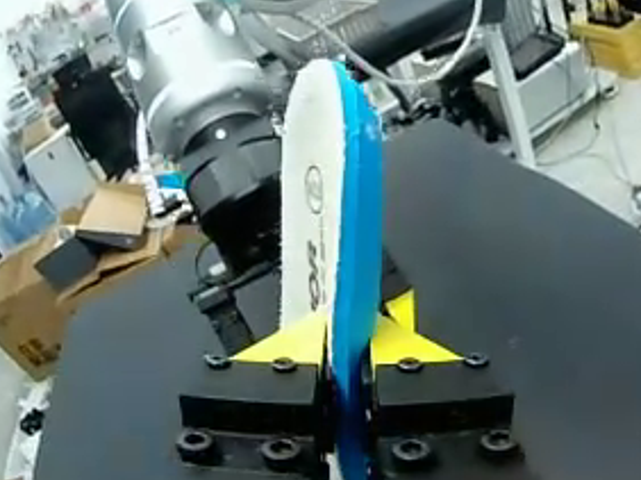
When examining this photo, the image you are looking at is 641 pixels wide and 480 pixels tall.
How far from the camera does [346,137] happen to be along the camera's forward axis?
9.9 cm

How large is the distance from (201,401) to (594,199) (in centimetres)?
166.0

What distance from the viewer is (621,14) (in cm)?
172.2

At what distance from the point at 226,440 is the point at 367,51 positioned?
124.7 cm

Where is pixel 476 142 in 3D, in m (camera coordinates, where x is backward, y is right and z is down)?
(-0.597, 0.204, -0.124)

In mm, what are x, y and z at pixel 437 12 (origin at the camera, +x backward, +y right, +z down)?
(-1191, 324, -621)

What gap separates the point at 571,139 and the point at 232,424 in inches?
77.77

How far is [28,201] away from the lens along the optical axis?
323.6cm

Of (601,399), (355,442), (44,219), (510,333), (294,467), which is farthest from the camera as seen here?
(44,219)

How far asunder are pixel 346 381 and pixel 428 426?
25 millimetres

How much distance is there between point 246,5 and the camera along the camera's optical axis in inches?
13.90

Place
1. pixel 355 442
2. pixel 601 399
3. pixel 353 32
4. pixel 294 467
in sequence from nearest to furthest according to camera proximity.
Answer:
pixel 294 467, pixel 355 442, pixel 601 399, pixel 353 32

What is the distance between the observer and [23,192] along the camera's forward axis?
11.973ft

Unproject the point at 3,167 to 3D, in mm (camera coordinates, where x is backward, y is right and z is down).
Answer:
(-3739, -2954, -513)

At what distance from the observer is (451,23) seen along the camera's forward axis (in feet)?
3.994

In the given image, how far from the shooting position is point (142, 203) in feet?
5.008

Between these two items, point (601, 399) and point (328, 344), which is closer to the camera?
point (328, 344)

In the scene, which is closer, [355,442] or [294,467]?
[294,467]

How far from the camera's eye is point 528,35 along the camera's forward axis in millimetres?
1726

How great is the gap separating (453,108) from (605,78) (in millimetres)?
725

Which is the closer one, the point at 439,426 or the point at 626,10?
the point at 439,426

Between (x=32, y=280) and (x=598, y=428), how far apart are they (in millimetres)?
1653

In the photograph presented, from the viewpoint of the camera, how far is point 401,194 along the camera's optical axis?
589mm
